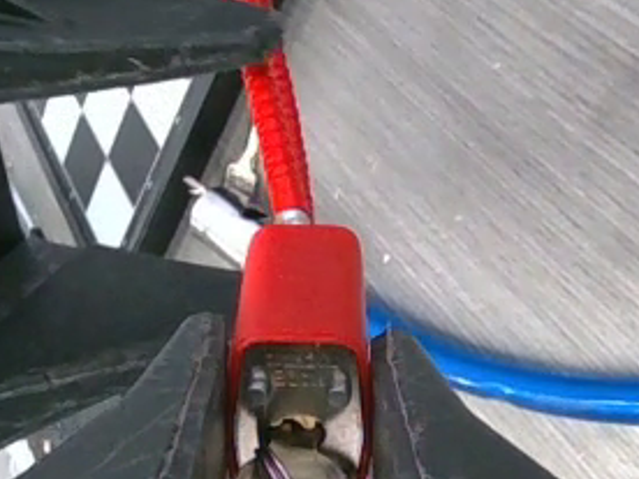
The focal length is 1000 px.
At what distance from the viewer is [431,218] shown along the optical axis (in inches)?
12.88

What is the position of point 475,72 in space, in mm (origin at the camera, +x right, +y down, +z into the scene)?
(48, -52, 310)

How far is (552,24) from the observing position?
28.7cm

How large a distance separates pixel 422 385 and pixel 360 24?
0.257 meters

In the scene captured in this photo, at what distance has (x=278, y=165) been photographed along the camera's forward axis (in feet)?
0.548

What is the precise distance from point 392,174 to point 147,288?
0.139 meters

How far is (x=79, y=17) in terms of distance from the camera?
0.568 feet

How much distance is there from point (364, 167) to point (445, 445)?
260 millimetres

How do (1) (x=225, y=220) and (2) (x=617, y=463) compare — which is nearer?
(2) (x=617, y=463)

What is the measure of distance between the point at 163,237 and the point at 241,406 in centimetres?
32.5

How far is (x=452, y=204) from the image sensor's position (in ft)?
1.048

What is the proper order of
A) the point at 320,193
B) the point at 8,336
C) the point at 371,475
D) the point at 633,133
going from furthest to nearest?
the point at 320,193
the point at 633,133
the point at 8,336
the point at 371,475

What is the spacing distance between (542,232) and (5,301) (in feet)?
0.497

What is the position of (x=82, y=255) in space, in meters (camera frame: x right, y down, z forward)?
(-0.056, 0.004, 0.236)

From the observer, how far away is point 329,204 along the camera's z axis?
1.206 feet

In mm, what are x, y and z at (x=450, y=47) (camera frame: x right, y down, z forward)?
(42, -61, 318)

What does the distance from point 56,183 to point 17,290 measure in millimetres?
292

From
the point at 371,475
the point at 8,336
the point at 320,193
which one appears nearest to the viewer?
the point at 371,475

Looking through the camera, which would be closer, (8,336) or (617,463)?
(8,336)

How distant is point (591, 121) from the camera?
0.277 metres

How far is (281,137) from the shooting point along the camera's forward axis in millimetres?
169

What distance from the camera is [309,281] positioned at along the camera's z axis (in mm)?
137

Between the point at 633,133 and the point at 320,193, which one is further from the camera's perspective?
the point at 320,193
